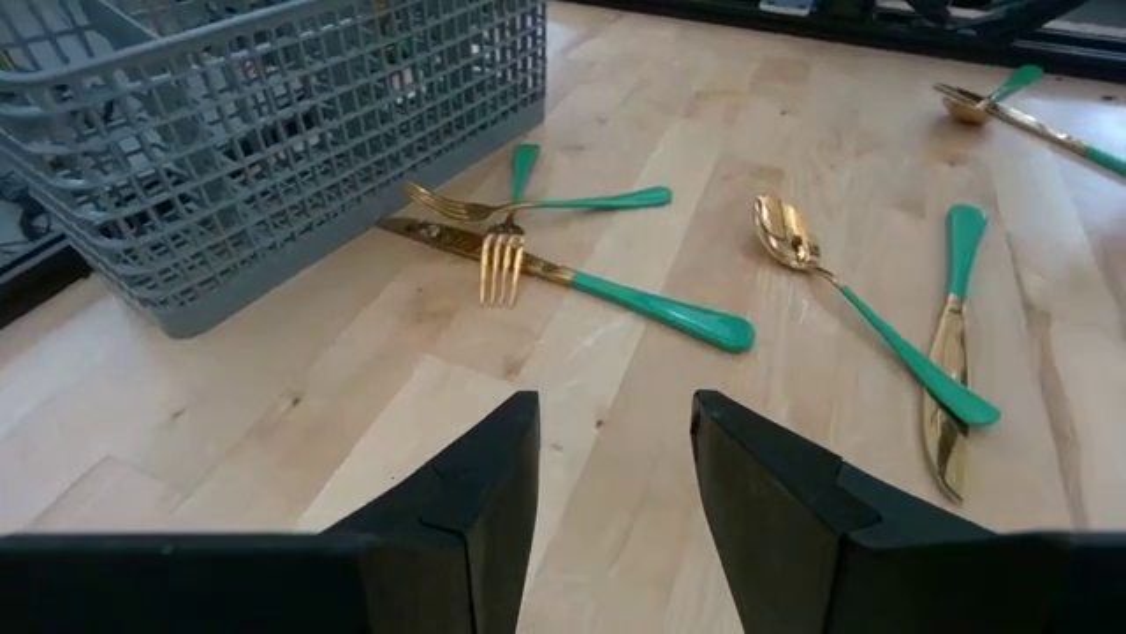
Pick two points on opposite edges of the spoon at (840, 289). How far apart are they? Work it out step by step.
Physical span: about 16.2 cm
Edges: (755, 205), (977, 425)
Span in the image = sqrt((977 - 755)^2 + (425 - 205)^2) = 313 px
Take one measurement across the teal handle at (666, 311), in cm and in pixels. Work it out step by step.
Physical span: about 9.9 cm
Edges: (572, 280), (754, 340)
Span in the image = sqrt((754 - 572)^2 + (340 - 280)^2) = 192 px
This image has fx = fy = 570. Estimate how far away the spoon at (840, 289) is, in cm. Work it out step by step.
Depth = focal length * physical span / span in the image = 570 * 16.2 / 313 = 29.5 cm
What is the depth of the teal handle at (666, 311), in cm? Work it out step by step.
Depth = focal length * physical span / span in the image = 570 * 9.9 / 192 = 29.4 cm
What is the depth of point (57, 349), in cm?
27.7
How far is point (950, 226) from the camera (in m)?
0.353
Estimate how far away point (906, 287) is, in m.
0.315
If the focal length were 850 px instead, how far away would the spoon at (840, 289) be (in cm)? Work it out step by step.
Depth = focal length * physical span / span in the image = 850 * 16.2 / 313 = 44.0 cm
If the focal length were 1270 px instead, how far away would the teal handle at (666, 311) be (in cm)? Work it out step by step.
Depth = focal length * physical span / span in the image = 1270 * 9.9 / 192 = 65.5 cm
